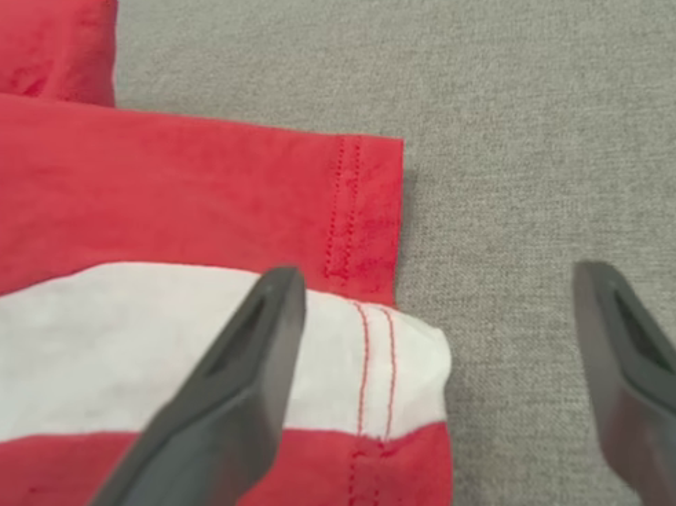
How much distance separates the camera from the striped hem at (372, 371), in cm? Approximately 13.6 centimeters.
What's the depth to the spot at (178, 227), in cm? Approximately 16.9 centimeters.
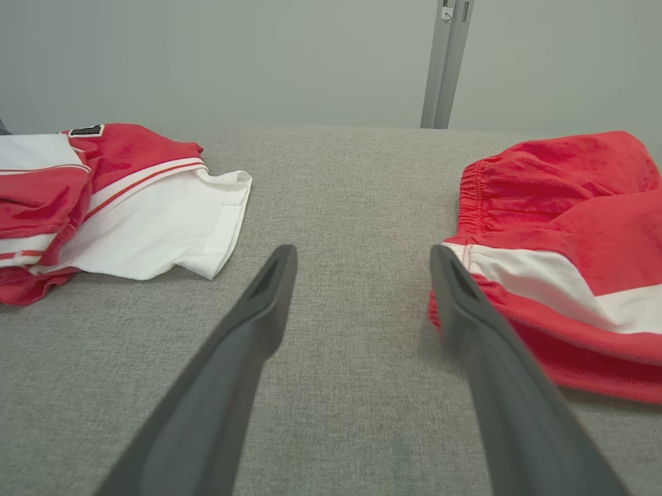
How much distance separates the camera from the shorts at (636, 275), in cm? Approximately 18.0 centimeters.
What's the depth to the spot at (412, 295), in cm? Approximately 21.3 centimeters.
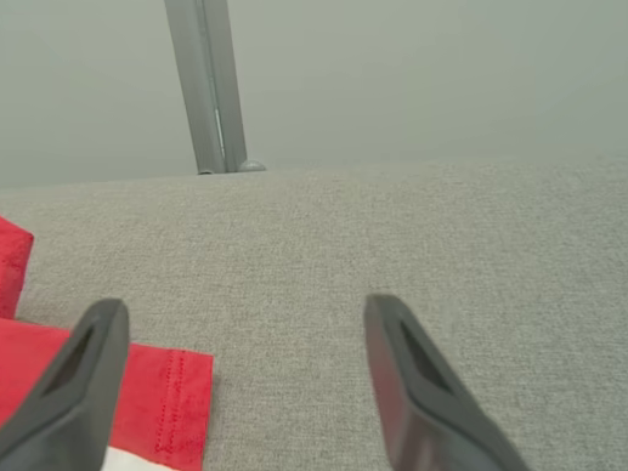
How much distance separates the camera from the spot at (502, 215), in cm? Approximately 37.7 centimeters.
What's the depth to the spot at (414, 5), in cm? Approximately 72.4 centimeters.
